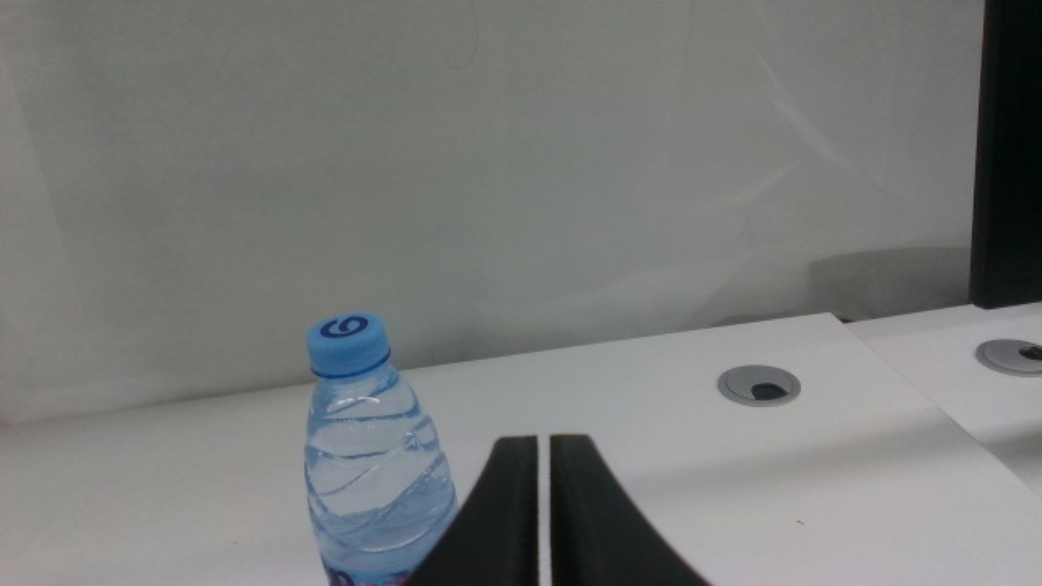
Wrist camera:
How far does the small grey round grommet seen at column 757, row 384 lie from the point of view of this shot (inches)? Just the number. 21.0
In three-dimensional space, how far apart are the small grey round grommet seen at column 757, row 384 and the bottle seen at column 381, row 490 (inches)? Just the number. 13.2
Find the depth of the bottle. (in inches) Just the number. 11.3
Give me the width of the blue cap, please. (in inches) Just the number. 1.1
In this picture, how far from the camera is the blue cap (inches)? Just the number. 10.8
